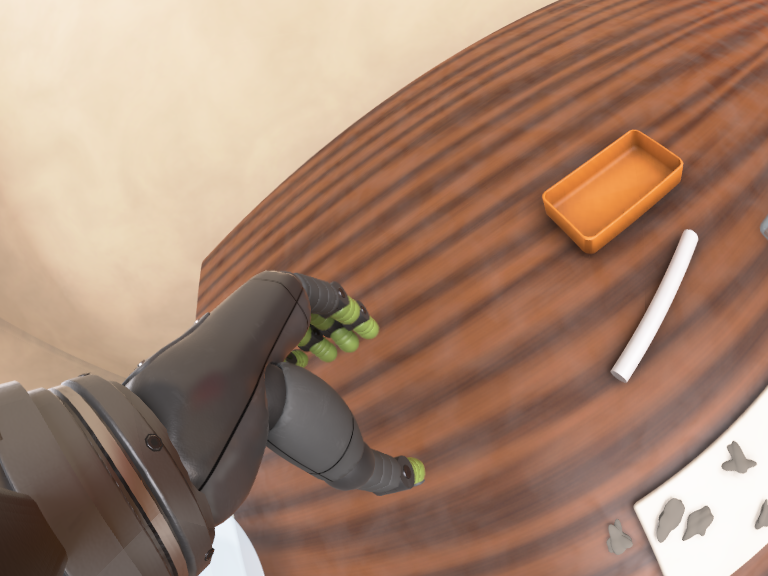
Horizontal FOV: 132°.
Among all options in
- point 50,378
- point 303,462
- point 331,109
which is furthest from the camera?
point 50,378

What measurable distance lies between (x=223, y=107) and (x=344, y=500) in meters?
1.139

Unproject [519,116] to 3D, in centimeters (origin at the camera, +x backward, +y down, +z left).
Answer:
(-42.5, -25.7, -20.3)

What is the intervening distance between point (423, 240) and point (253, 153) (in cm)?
93.6

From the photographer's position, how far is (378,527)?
0.275 m

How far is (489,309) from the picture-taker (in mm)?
326

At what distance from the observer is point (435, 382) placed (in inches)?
12.67

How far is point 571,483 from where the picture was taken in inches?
8.24

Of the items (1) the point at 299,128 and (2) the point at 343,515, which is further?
(1) the point at 299,128

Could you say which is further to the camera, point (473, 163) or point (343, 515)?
point (473, 163)

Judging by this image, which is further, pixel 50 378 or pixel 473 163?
pixel 50 378

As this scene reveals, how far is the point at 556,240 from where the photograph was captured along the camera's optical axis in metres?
0.316

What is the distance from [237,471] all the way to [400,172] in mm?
501

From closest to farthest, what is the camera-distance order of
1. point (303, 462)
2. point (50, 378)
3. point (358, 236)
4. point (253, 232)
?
point (303, 462)
point (358, 236)
point (253, 232)
point (50, 378)

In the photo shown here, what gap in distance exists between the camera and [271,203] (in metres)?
0.718

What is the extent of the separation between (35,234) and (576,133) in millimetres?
1829

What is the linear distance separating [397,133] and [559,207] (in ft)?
1.173

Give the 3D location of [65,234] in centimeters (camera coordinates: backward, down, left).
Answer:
(-93.4, -22.6, 134.6)

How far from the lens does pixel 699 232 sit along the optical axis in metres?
0.223

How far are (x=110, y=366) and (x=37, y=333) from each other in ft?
1.762

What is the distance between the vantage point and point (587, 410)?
0.231 meters

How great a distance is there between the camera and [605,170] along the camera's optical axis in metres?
0.307

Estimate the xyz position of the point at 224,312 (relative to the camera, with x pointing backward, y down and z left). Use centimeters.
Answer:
(-10.0, 0.8, 5.2)
